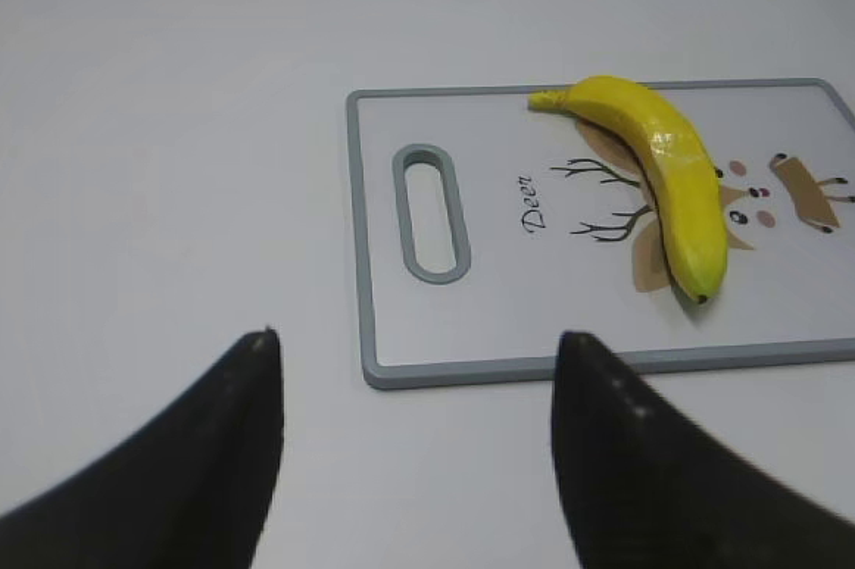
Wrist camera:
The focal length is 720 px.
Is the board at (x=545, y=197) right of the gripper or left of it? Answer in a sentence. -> Relative to the gripper, the board at (x=545, y=197) is on the right.
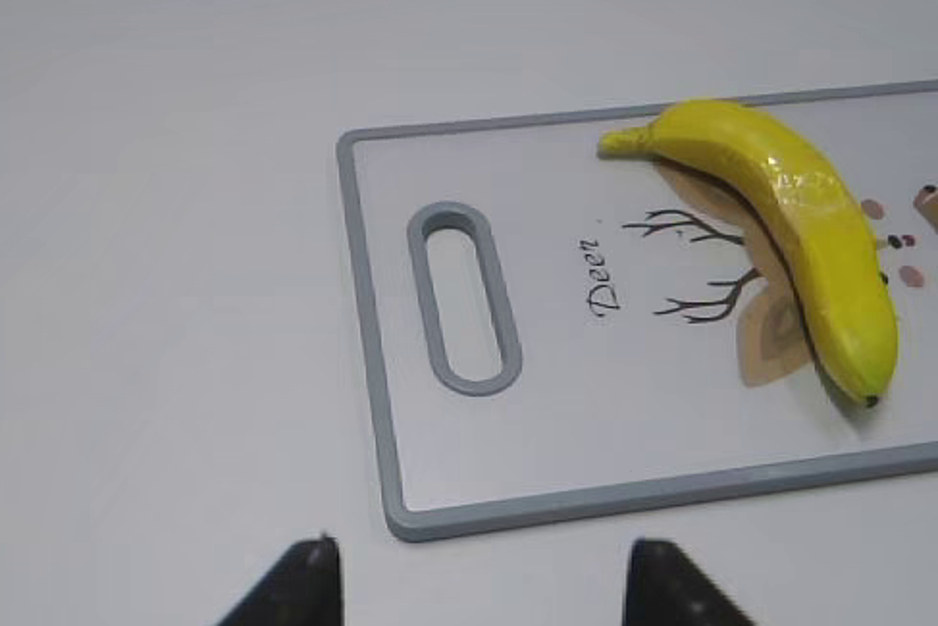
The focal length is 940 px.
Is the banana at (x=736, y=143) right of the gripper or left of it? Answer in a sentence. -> Relative to the gripper, the banana at (x=736, y=143) is on the right.
